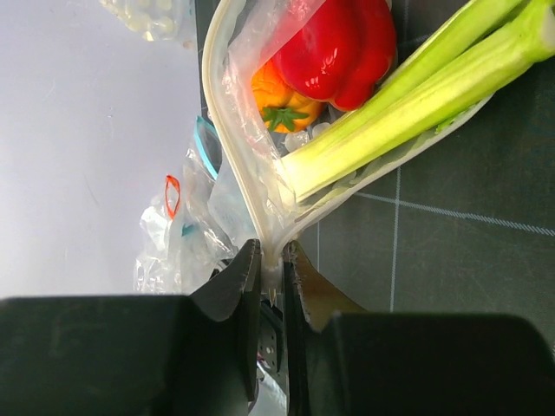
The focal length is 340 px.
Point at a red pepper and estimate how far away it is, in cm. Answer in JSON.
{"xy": [334, 61], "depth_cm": 18.6}
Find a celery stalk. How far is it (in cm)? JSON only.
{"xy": [499, 58], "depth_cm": 14.9}
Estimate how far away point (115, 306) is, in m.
0.034
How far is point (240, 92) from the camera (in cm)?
16.2
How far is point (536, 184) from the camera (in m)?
0.164
